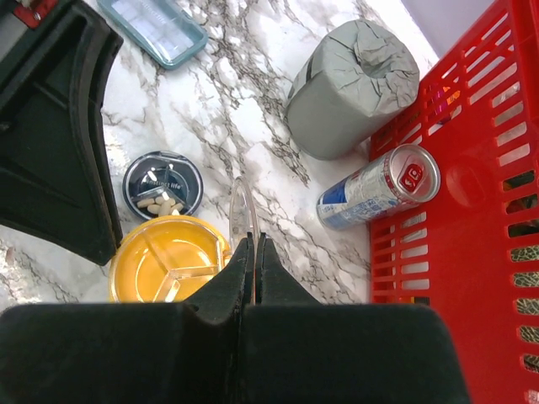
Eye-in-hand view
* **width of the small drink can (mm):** 48
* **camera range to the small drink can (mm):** 268
